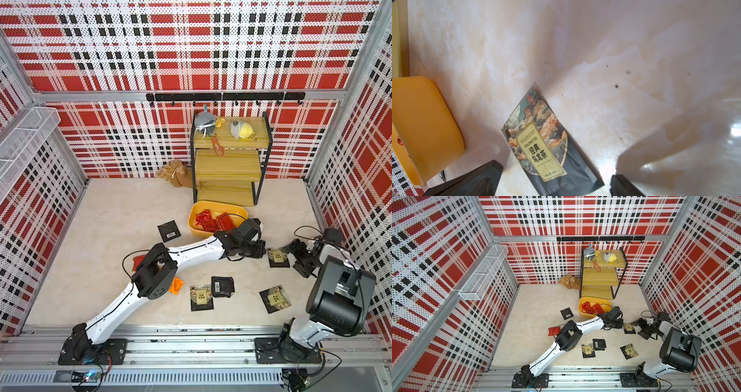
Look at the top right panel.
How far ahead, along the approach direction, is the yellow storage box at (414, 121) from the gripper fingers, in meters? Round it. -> That'd be 0.09 meters.
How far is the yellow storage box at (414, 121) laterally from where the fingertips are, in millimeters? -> It's 174 millimeters left.
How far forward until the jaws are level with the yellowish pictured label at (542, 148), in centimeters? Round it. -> 4 centimeters more.
